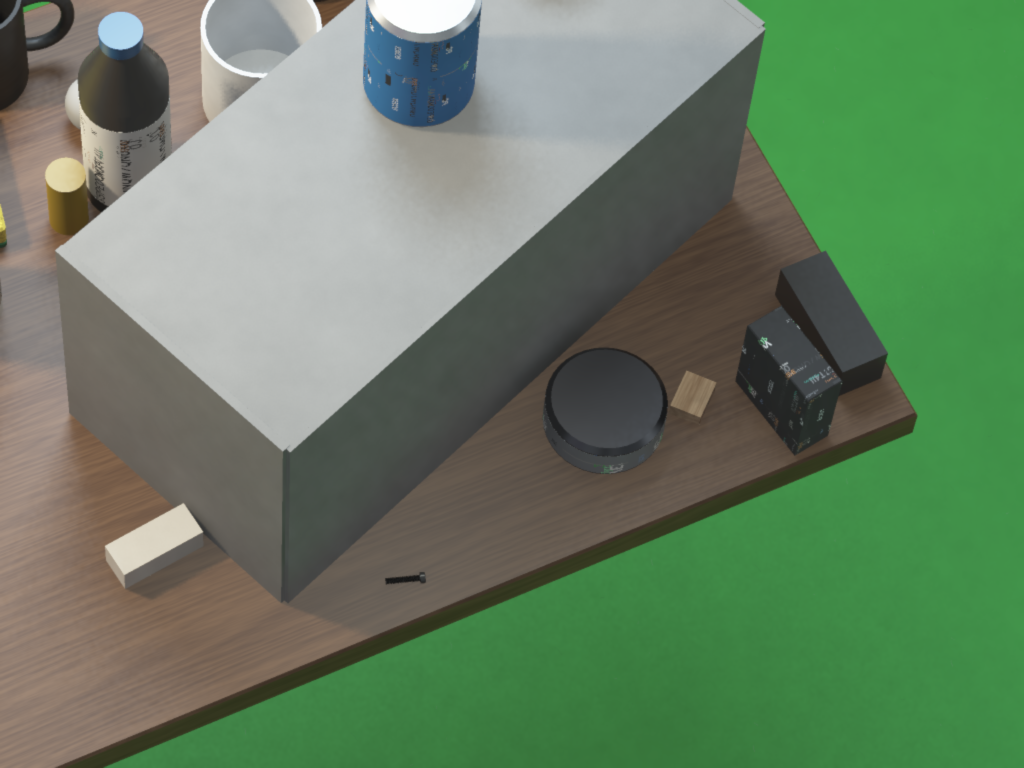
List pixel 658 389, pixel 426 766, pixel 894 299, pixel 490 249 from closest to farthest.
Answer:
pixel 490 249 → pixel 658 389 → pixel 426 766 → pixel 894 299

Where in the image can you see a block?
[692,397]

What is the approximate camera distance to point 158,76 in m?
2.758

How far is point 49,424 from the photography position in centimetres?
279.6

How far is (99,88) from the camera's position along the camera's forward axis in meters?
2.748

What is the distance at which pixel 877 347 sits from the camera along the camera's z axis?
2819 millimetres

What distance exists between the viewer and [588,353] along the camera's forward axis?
2.806 metres

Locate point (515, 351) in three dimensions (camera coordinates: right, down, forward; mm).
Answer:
(2, -22, 2761)

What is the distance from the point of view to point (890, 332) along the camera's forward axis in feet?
12.715

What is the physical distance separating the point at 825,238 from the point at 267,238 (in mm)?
1382

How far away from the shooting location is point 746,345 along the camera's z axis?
2790 mm

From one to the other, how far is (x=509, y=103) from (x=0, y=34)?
1.288ft

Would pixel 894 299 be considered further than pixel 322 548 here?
Yes

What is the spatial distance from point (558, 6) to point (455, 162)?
14.2cm

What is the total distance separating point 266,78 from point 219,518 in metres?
0.297

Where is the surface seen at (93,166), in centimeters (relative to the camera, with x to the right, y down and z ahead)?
(-29.2, -15.2, 282.9)

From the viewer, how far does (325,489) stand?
2.645m

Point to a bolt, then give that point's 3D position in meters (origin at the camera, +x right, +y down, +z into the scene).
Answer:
(407, 579), at (-0.071, 0.132, 2.748)
